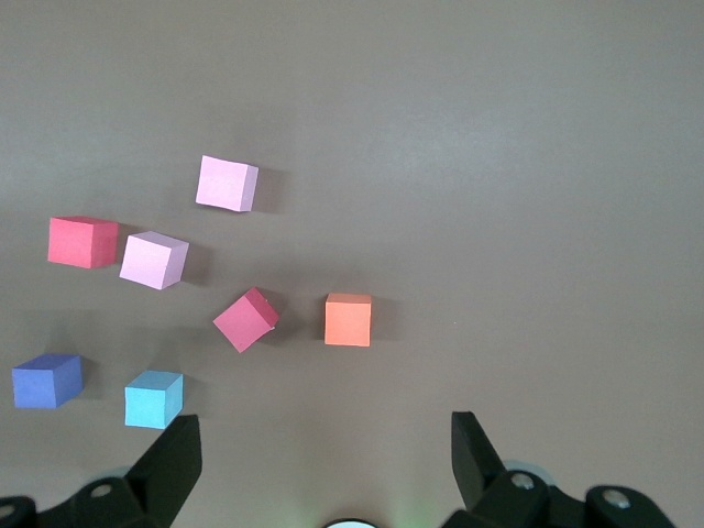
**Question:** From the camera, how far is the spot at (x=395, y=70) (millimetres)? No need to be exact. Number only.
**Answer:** 579

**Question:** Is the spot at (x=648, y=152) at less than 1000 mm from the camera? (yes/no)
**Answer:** Yes

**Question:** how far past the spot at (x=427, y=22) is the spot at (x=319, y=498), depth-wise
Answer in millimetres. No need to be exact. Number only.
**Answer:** 117

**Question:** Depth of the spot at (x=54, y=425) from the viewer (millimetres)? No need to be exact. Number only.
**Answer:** 679

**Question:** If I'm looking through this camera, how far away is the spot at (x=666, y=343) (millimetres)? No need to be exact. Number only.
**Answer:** 626

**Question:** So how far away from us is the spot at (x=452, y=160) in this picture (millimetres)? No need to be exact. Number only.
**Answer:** 595

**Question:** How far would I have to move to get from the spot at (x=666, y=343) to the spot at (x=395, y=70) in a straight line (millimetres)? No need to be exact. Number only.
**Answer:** 560

